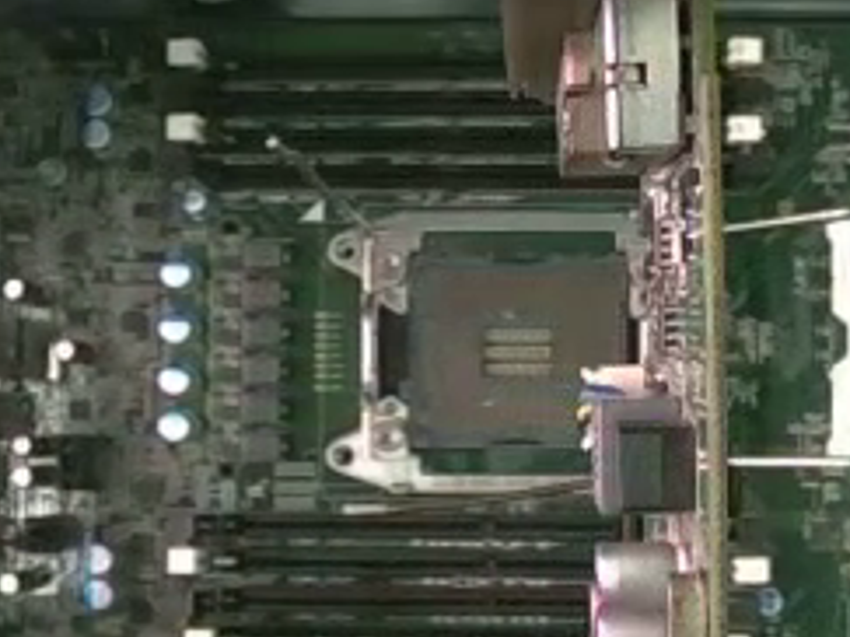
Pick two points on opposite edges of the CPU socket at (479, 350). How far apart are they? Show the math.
Physical size ≈ 7.5 cm
Edge pixels: (479, 215), (479, 491)
Apparent size = 491 − 215 = 276 px
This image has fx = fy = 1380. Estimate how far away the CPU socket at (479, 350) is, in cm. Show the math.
Depth = focal length × physical size / apparent size = 1380 × 7.5 / 276 = 37.5 cm
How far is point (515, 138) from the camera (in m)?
0.372
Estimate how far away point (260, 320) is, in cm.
37.2
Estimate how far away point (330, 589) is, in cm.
37.2
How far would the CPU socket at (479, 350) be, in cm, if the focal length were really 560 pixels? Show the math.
Depth = focal length × physical size / apparent size = 560 × 7.5 / 276 = 15.2 cm
